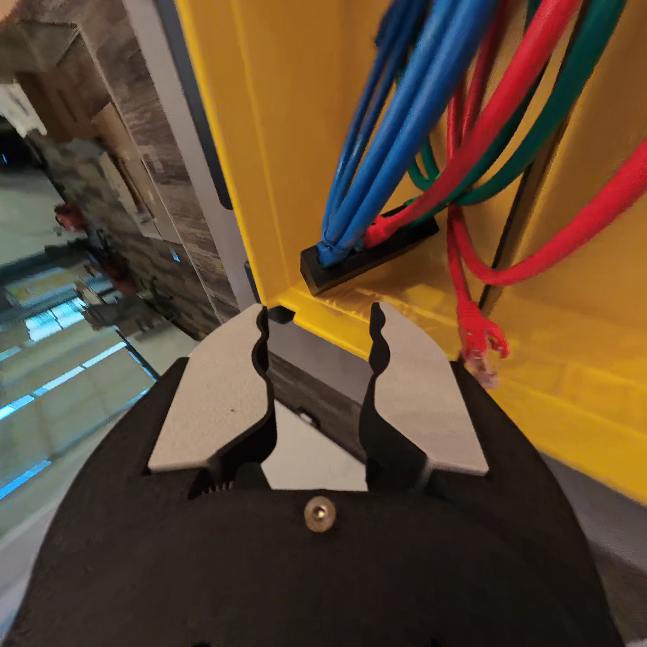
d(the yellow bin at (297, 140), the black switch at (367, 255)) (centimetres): 9
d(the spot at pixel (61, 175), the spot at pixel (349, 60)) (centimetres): 635
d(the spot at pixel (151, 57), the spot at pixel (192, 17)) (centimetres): 28
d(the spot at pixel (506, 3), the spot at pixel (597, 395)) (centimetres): 18
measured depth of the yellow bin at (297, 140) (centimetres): 18
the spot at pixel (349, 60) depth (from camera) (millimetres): 173
